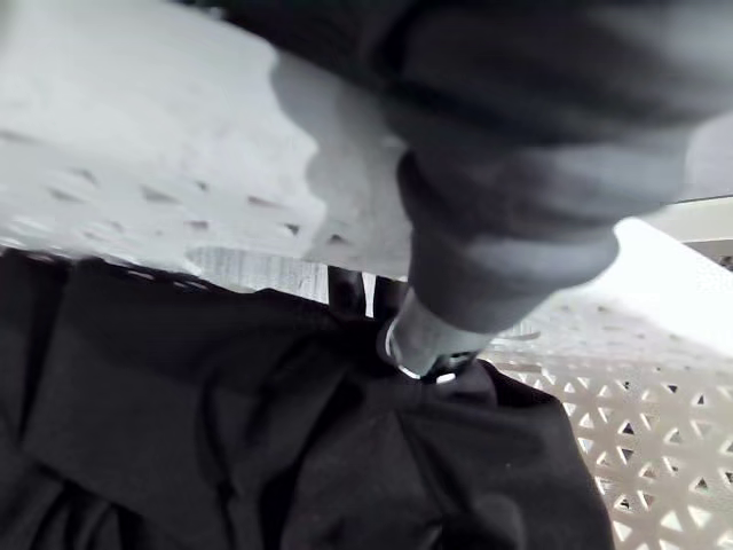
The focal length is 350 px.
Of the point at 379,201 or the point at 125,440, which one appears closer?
the point at 379,201

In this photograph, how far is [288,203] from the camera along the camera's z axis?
0.078 metres

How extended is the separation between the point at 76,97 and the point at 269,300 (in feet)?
0.290

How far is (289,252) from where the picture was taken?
10.3 centimetres

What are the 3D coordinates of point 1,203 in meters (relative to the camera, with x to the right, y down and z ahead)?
(-0.095, -0.021, 0.087)

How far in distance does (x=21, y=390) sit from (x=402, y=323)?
5.62 inches

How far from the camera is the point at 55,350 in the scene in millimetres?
130

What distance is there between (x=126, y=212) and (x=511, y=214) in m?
0.091

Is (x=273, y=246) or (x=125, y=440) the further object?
(x=125, y=440)

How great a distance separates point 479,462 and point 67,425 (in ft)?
0.480

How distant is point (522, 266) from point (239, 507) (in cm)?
12.0

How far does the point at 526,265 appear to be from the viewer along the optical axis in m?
0.063

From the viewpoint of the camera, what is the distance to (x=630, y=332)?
0.146m

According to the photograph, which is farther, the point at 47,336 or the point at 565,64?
the point at 47,336

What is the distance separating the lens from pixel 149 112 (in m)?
0.060

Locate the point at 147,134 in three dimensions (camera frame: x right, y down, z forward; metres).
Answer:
(-0.041, -0.027, 0.063)

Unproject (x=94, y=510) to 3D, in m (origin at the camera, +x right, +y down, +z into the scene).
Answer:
(-0.102, 0.082, 0.124)

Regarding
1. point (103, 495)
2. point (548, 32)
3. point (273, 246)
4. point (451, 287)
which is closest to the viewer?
point (548, 32)

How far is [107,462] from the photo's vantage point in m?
0.122

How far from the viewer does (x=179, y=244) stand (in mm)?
104

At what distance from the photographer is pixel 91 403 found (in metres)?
0.126

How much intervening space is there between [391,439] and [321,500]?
0.094 feet

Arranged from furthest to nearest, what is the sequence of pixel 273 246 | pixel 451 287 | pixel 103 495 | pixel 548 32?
pixel 103 495
pixel 273 246
pixel 451 287
pixel 548 32
